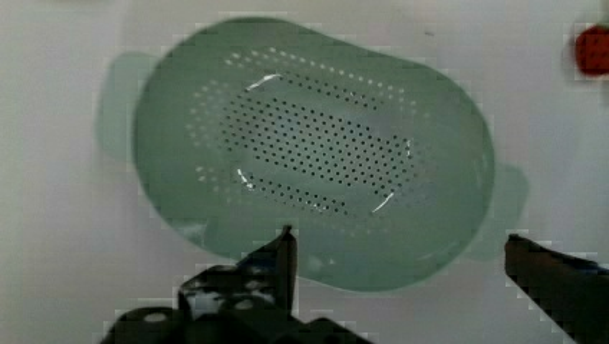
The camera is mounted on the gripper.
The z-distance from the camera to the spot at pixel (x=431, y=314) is 366 millimetres.
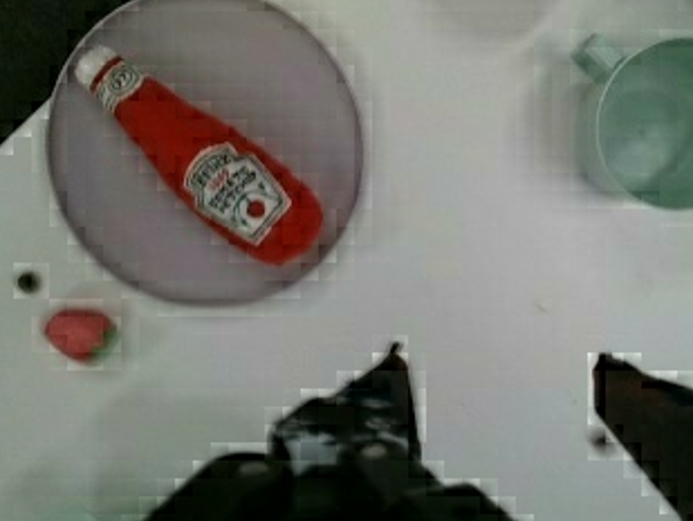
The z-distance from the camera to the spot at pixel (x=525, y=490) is 564 millimetres.
